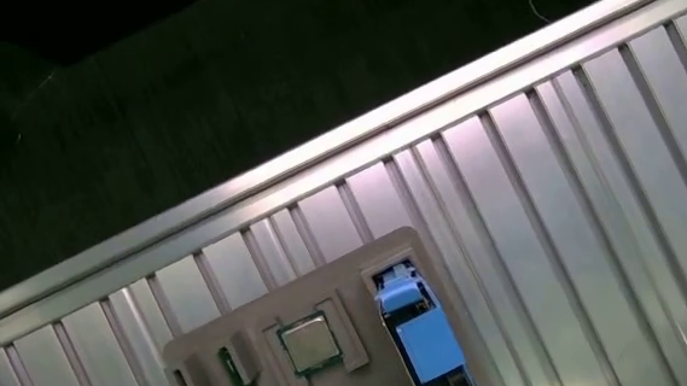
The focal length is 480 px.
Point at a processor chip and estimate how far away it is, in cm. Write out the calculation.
Pixel: (309, 344)
Endpoints: (299, 321), (321, 368)
Size in pixels = sqrt((321 - 299)^2 + (368 - 321)^2) = 52 px
Actual size ≈ 3.7 cm
Distance from the camera = focal length * actual size / size in pixels = 480 * 3.7 / 52 = 34.2 cm
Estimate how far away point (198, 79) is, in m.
1.168
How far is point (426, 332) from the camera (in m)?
0.198
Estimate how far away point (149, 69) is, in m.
1.167
